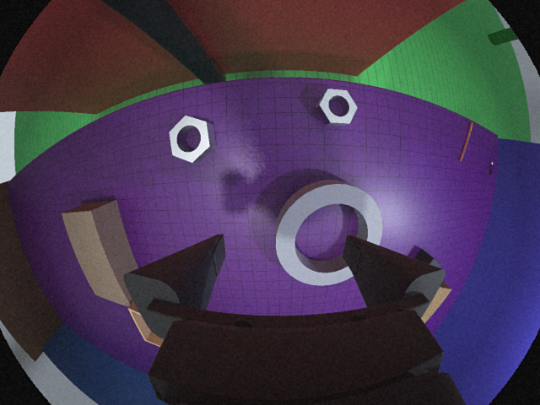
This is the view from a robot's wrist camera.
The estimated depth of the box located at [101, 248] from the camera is 6 inches.
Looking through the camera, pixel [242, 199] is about 7 inches away.
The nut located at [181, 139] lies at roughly 6 inches from the camera.
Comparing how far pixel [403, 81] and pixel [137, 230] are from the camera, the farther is pixel [403, 81].
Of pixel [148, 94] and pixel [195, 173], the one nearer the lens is pixel [195, 173].
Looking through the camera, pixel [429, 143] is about 6 inches away.
